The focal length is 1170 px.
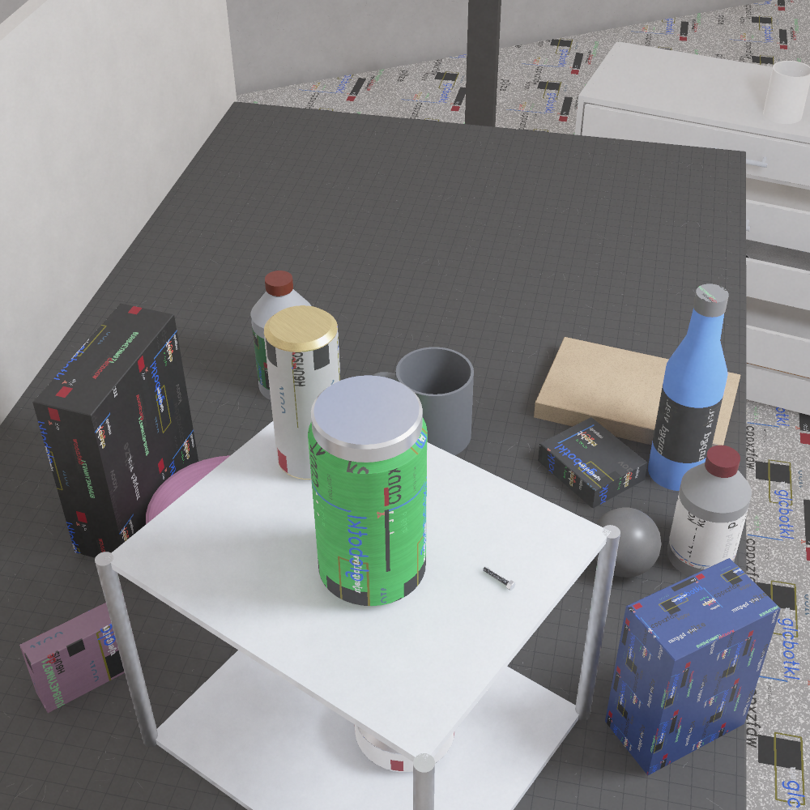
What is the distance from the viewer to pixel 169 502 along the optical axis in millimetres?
1177

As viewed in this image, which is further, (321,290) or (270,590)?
(321,290)

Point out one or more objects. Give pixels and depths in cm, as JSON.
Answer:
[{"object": "mug", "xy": [437, 379], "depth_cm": 129.0}, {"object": "bottle", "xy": [691, 393], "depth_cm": 113.7}]

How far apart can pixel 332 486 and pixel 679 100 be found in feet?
7.016

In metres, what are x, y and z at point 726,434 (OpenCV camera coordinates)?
(0.354, 0.033, 1.288)

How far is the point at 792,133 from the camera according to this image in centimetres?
251.7

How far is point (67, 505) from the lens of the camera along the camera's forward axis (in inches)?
43.89

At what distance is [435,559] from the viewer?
84.6 cm

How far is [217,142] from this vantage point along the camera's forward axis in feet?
5.909

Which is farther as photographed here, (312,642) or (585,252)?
(585,252)

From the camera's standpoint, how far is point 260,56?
3848 millimetres

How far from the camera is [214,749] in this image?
3.228 feet

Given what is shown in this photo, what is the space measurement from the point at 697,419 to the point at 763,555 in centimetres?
129.2

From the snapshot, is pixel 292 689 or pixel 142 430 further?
pixel 142 430

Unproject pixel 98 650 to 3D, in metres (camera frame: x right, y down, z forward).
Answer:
(-0.266, 0.213, 1.014)

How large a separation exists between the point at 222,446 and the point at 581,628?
0.442 meters

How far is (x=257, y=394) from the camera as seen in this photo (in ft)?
4.414

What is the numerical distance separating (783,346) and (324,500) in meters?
2.003
